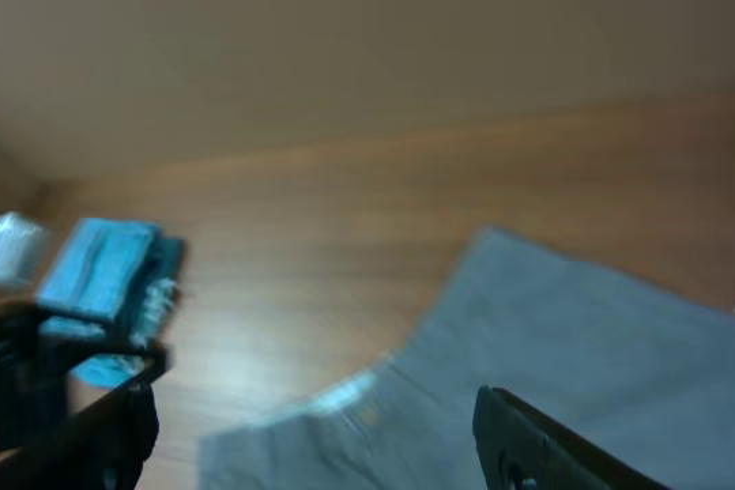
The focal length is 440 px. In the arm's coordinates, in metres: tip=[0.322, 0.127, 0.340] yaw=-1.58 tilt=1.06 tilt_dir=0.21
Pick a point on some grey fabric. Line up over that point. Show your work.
Grey fabric: at (622, 358)
Spot straight below the gripper: below the picture
Offset right in the picture ≈ 0.149 m
Offset up in the picture ≈ 0.108 m
Picture right, in the arm's axes = (cos(yaw), sin(yaw)) = (cos(-1.58), sin(-1.58)) = (-0.009, -1.000)
Picture up, in the arm's axes = (-sin(yaw), cos(yaw)) = (1.000, -0.009)
Move = offset right · picture right + offset up · picture up = 0.149 · (-0.009, -1.000) + 0.108 · (1.000, -0.009) = (0.107, -0.150) m
Goal = tip + move = (0.322, 0.127) + (0.107, -0.150) = (0.429, -0.023) m
Distance to move = √(0.107² + (-0.150)²) = 0.184 m
Already lined up (within 0.02 m)? 0.184 ≥ 0.02, so no
